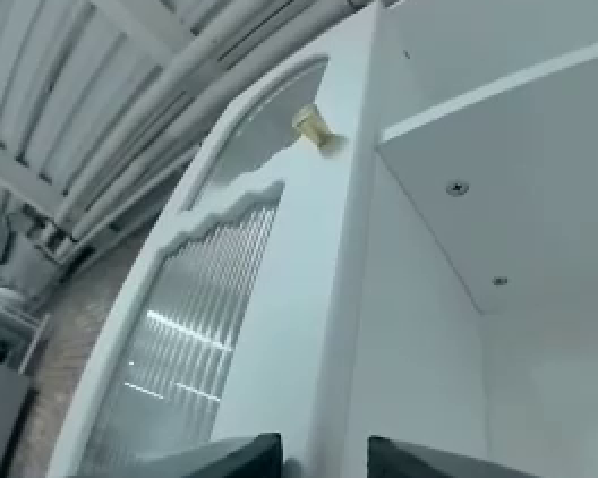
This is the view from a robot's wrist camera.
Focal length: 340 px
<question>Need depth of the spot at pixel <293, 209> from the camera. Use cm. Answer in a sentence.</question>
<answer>From the lens, the spot at pixel <293, 209> is about 18.6 cm away.</answer>
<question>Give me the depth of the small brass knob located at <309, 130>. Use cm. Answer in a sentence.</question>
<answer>The camera sees the small brass knob located at <309, 130> at a depth of 20.4 cm.</answer>
